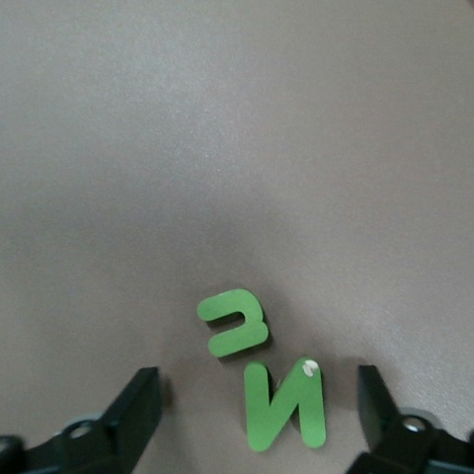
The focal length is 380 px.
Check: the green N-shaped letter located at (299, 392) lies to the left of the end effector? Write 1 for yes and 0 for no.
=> 0
